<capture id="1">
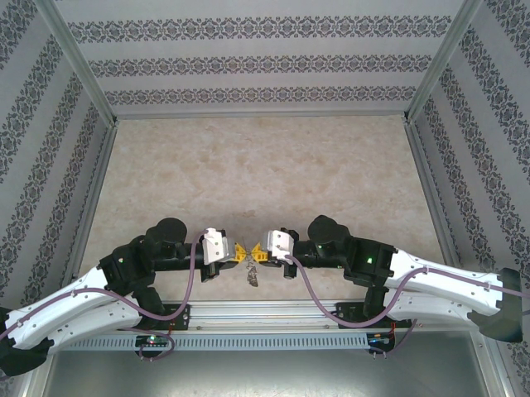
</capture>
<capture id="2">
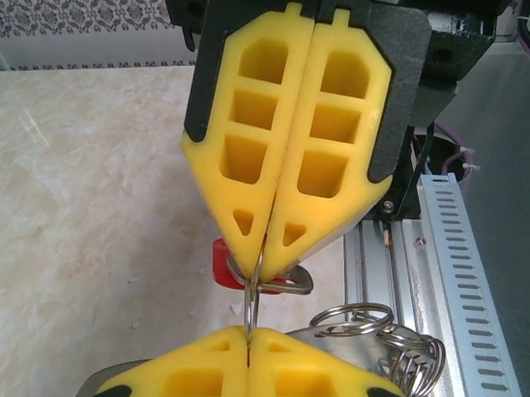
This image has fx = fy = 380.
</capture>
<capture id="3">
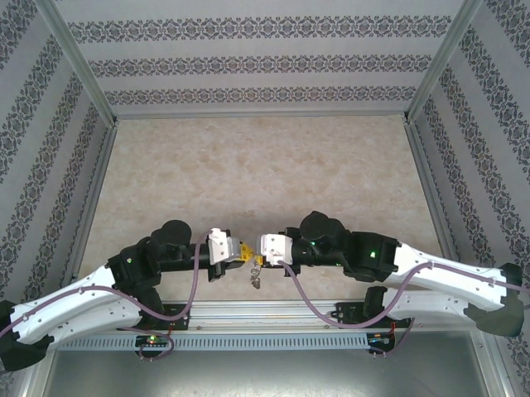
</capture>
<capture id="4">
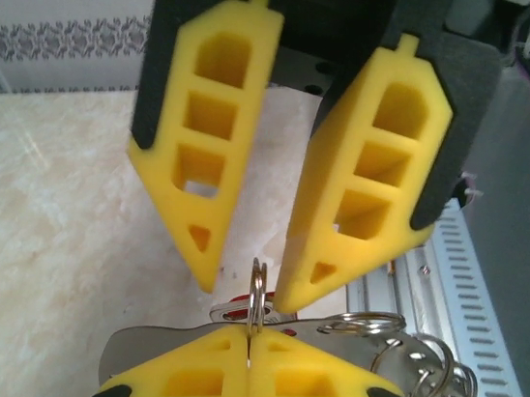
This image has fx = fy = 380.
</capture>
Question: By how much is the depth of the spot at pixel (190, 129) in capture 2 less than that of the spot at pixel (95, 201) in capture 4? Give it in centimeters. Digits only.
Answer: 39.9

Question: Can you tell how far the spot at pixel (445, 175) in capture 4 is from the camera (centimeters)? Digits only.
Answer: 8.6

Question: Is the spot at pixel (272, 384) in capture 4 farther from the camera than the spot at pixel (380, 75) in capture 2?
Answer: No.

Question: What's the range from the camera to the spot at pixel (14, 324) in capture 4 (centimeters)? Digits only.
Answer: 36.9

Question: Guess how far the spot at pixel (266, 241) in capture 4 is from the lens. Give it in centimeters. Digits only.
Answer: 42.6

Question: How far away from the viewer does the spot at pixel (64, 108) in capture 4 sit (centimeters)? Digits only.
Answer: 67.7

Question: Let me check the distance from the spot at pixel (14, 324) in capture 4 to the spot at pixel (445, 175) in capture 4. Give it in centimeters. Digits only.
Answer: 43.0

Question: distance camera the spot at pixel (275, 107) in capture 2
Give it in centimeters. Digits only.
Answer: 9.3

